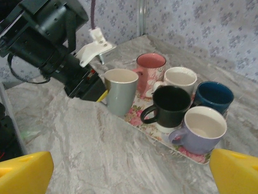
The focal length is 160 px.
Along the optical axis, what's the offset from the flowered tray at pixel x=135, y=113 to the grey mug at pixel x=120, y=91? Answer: approx. -0.122 meters
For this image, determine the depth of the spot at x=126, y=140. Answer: approx. 0.415 meters
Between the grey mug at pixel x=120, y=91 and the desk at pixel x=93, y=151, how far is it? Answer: approx. 0.169 meters
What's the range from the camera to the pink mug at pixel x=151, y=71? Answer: approx. 0.441 meters
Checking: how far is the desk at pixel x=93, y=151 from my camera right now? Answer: approx. 0.398 meters
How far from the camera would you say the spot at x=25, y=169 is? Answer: approx. 0.072 meters
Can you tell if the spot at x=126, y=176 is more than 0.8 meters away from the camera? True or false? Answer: false
